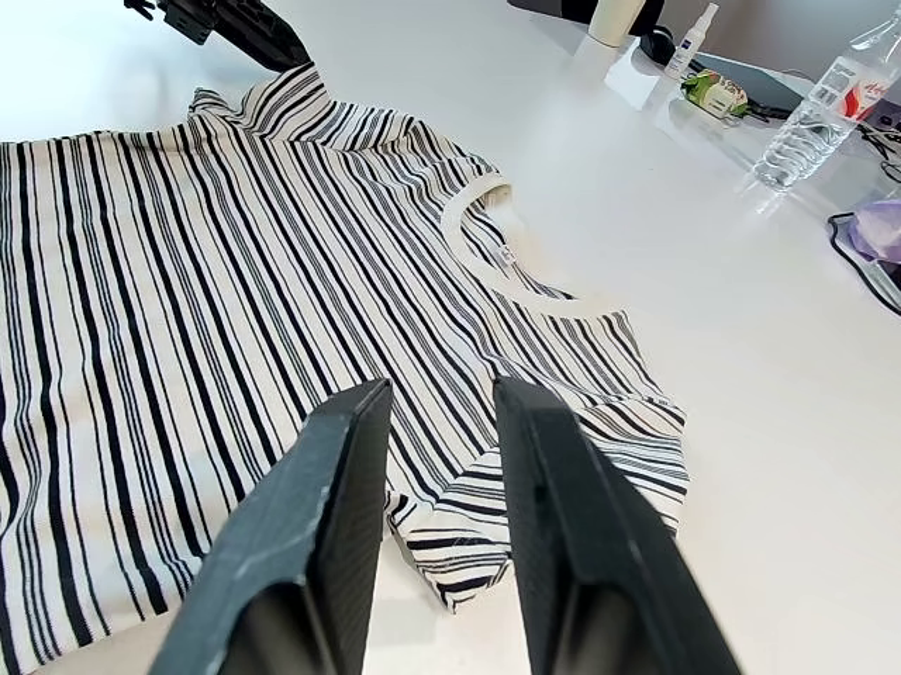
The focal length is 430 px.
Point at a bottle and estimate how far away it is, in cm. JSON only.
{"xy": [865, 71], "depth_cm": 44.7}
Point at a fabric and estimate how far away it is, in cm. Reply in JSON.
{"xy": [227, 267], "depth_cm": 23.9}
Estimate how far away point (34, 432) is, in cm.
16.6
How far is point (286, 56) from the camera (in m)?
0.34
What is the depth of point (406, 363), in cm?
23.4
